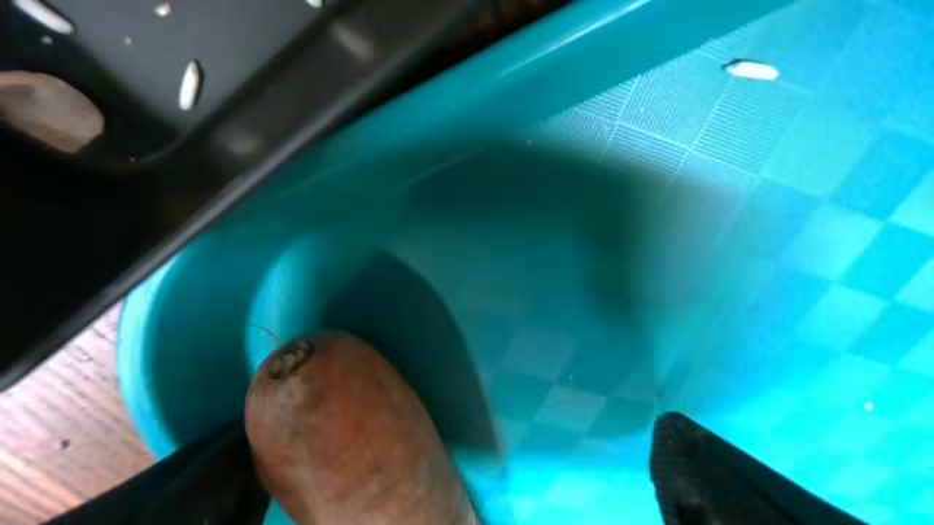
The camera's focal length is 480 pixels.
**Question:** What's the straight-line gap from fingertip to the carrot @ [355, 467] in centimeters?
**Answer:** 2.6

